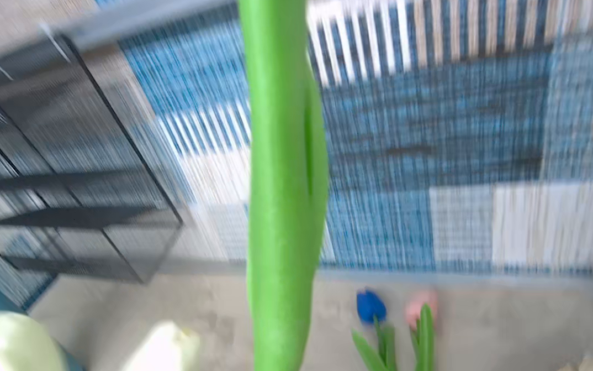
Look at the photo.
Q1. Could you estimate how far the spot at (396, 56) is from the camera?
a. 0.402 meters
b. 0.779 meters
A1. a

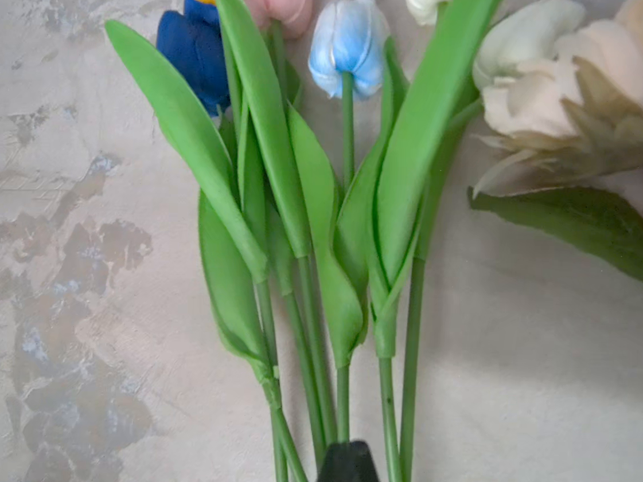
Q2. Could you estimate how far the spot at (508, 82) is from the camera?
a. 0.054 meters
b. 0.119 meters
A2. b

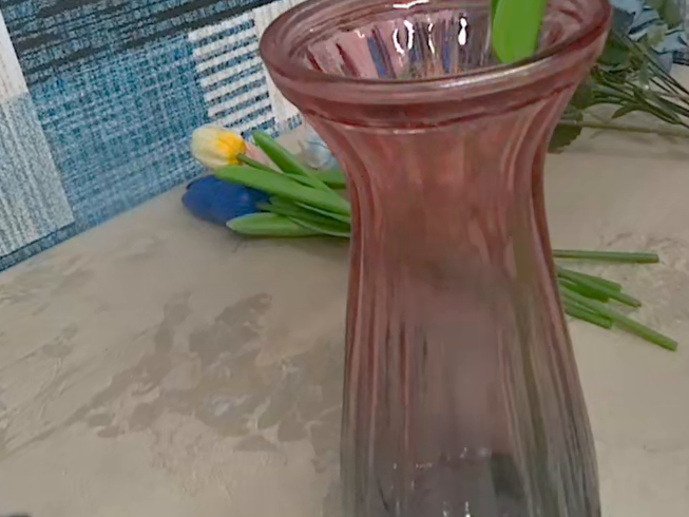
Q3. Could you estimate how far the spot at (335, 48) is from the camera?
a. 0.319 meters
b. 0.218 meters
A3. b

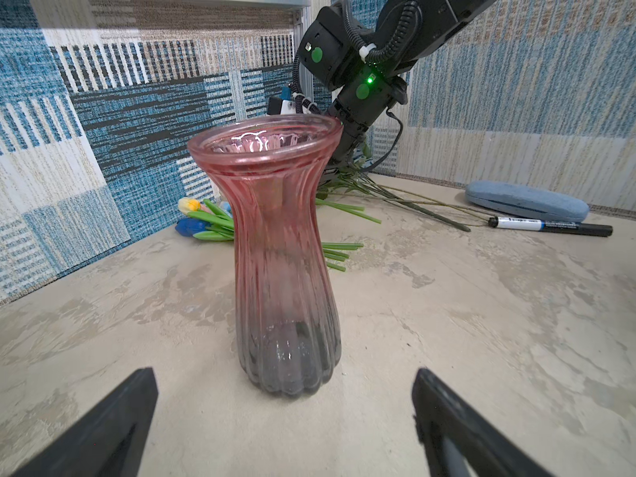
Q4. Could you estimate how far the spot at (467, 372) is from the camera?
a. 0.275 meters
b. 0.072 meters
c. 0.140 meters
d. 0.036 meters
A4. a

